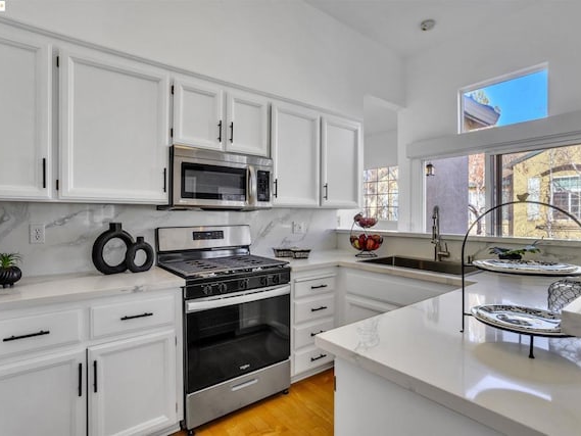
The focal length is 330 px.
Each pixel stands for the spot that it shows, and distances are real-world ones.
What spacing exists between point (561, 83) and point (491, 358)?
2883 millimetres

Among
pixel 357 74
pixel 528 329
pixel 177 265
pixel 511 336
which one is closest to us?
pixel 528 329

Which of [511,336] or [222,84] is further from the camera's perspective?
[222,84]

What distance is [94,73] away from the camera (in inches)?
72.6

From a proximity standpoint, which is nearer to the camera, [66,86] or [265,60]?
[66,86]

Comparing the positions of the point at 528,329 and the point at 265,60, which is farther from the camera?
the point at 265,60

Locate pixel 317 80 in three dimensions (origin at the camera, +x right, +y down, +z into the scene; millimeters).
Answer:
(243, -1251, 2966)

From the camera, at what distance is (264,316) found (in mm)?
2161

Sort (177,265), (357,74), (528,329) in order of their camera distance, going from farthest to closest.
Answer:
(357,74) → (177,265) → (528,329)

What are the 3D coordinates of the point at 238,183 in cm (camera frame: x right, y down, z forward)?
(-37, -25, 235)

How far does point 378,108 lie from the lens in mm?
4822

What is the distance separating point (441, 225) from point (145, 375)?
313cm

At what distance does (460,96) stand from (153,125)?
2977mm

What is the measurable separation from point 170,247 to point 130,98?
1.00 m

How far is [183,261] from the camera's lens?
235cm

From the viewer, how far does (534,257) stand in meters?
2.14

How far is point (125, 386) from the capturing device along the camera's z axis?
167 cm

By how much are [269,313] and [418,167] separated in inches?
99.2

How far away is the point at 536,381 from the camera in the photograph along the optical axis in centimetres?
73

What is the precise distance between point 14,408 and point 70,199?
38.6 inches

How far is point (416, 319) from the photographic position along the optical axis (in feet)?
3.77

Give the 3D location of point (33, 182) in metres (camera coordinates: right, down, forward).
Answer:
(-1.31, -0.18, 1.69)

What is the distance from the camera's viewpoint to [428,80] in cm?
356
